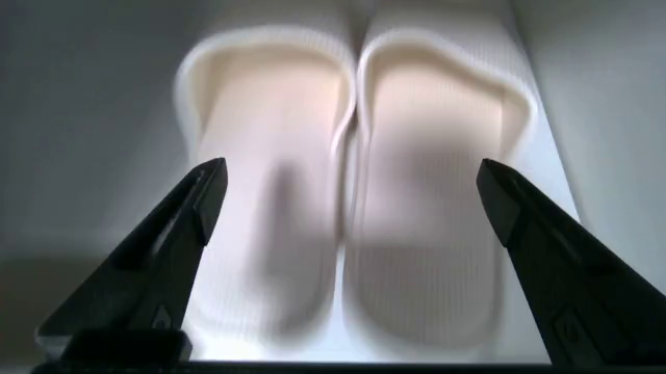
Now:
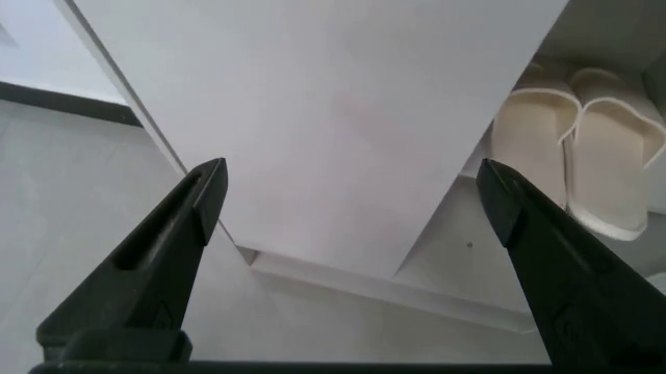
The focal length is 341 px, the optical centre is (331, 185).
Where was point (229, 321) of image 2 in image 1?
out of view
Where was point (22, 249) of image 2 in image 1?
out of view
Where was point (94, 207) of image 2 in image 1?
out of view
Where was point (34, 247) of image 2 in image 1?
out of view
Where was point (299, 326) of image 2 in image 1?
out of view
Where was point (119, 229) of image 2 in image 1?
out of view
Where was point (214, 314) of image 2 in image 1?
out of view
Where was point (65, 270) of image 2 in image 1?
out of view
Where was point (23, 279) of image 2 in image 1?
out of view
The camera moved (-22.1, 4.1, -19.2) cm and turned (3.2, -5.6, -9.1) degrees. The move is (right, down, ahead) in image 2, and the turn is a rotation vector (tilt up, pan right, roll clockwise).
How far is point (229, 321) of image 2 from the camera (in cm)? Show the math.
In image 1: out of view, so can't triangulate
Estimated depth ≈ 58.5 cm
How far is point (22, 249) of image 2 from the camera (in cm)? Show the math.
In image 1: out of view, so can't triangulate
Estimated depth ≈ 66.6 cm
